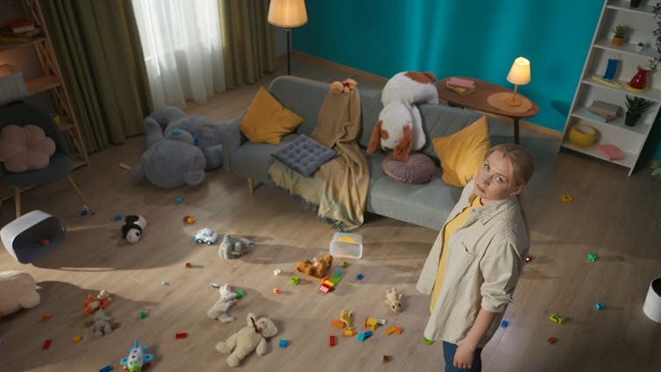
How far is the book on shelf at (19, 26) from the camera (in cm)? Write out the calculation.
Endpoints: (9, 27), (34, 23)
Actual span ≈ 16.6 cm
Span in the image = √((34 − 9)² + (27 − 23)²) = 25 px
Focal length ≈ 530 px
Distance = focal length × actual span / span in the image = 530 × 16.6 / 25 = 351.9 cm
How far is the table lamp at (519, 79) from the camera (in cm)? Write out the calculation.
Endpoints: (527, 58), (508, 103)
Actual span ≈ 38.5 cm
Span in the image = √((527 − 508)² + (103 − 58)²) = 49 px
Distance = focal length × actual span / span in the image = 530 × 38.5 / 49 = 416.4 cm
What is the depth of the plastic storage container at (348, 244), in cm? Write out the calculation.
Endpoints: (329, 245), (363, 245)
Actual span ≈ 22.1 cm
Span in the image = 363 − 329 = 34 px
Distance = focal length × actual span / span in the image = 530 × 22.1 / 34 = 344.5 cm
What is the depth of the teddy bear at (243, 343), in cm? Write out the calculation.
Endpoints: (226, 364), (273, 320)
Actual span ≈ 33.8 cm
Span in the image = √((273 − 226)² + (364 − 320)²) = 64 px
Distance = focal length × actual span / span in the image = 530 × 33.8 / 64 = 279.9 cm
